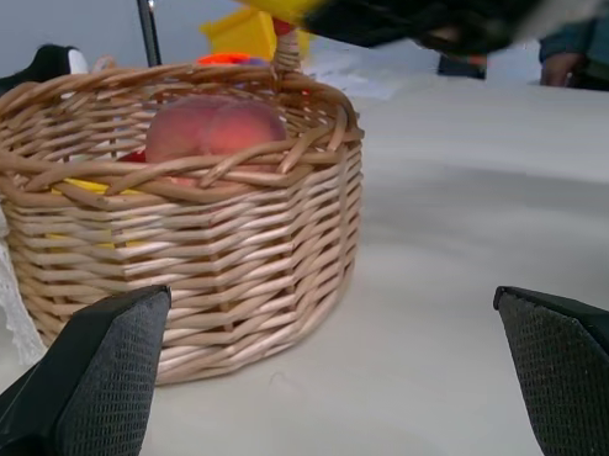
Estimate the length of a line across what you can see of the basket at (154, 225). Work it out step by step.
Actual span ≈ 16.1 cm
Edges: (8, 235), (361, 212)
Span in the image = √((361 - 8)² + (235 - 212)²) = 354 px
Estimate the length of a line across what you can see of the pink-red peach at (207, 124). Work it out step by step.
Actual span ≈ 6.4 cm
Edges: (147, 132), (280, 116)
Span in the image = √((280 - 147)² + (132 - 116)²) = 134 px
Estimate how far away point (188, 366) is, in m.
0.21
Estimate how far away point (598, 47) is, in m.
0.88
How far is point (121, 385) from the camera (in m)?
0.08
